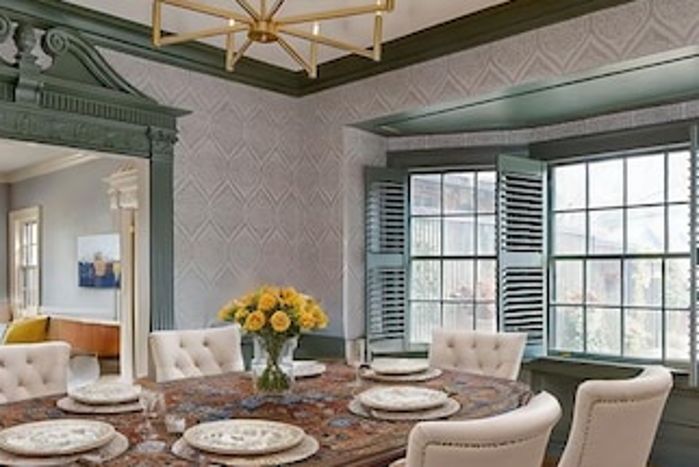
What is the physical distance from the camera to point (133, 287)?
4396 mm

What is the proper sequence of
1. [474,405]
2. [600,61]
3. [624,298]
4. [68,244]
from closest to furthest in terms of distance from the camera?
[474,405], [600,61], [624,298], [68,244]

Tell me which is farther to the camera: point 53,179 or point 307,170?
point 53,179

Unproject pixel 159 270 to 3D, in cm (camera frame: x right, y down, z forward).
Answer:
(-118, 24, 409)

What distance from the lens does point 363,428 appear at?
80.0 inches

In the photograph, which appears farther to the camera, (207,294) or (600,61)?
(207,294)

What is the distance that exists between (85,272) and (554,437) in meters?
6.10

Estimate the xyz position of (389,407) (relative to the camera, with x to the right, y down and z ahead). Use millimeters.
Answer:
(137, 596, 2226)

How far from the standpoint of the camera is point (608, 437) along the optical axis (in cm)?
173

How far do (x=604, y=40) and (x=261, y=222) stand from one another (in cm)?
244

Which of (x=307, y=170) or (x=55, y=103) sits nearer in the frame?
(x=55, y=103)

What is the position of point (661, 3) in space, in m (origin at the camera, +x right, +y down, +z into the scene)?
(1.48, -1.08, 3.25)

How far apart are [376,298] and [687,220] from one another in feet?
6.68

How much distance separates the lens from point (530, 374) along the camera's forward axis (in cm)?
456

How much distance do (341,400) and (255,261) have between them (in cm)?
230

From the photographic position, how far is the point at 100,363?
25.8 feet

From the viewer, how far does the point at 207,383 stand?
2748 mm

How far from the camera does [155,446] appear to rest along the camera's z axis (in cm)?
179

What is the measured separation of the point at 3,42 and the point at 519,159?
3.20 metres

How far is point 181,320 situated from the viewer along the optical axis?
4.20 metres

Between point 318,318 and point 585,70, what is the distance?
2.05m

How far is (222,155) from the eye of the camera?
4.47 meters

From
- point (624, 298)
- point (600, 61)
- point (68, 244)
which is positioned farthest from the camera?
point (68, 244)
